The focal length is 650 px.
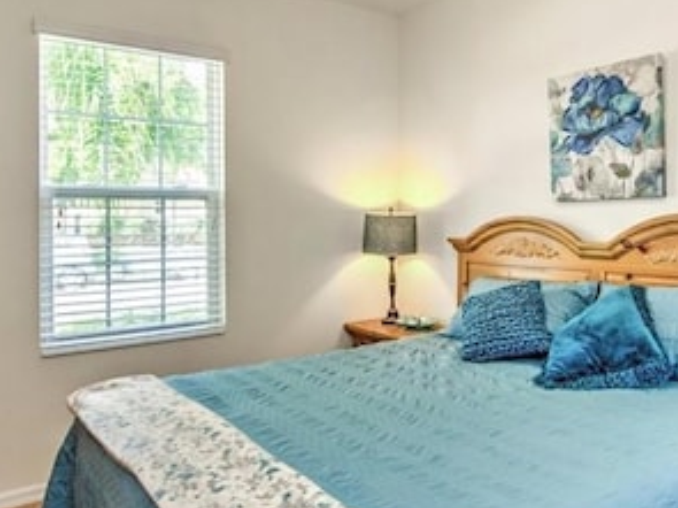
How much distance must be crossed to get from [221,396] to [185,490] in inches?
31.3

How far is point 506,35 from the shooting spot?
3566mm

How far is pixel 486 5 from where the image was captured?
370 cm

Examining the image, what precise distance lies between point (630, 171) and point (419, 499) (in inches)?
78.1

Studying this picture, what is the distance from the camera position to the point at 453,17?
397 cm

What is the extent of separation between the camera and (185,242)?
3.82 meters

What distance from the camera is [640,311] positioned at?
2553 millimetres

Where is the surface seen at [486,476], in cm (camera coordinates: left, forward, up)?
(-38, 167, -55)

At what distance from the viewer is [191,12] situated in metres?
3.72

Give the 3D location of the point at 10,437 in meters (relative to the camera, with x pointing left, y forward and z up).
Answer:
(1.50, 3.46, -0.84)

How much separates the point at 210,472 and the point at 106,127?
7.64 feet

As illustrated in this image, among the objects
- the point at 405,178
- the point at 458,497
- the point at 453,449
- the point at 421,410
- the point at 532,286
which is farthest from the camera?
the point at 405,178

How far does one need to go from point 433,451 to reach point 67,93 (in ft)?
8.71

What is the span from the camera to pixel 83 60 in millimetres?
3482

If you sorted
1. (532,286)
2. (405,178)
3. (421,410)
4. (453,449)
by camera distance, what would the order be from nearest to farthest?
(453,449) → (421,410) → (532,286) → (405,178)

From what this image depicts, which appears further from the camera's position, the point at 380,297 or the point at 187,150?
the point at 380,297

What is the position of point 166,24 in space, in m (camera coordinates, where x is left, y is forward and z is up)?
(0.92, 3.65, 1.28)

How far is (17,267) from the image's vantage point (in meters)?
3.41

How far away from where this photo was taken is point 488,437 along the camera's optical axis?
1942mm

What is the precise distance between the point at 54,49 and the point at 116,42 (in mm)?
287

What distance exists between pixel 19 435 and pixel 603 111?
3191mm

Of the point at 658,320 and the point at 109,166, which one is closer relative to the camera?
the point at 658,320

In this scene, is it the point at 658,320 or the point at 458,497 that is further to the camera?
the point at 658,320
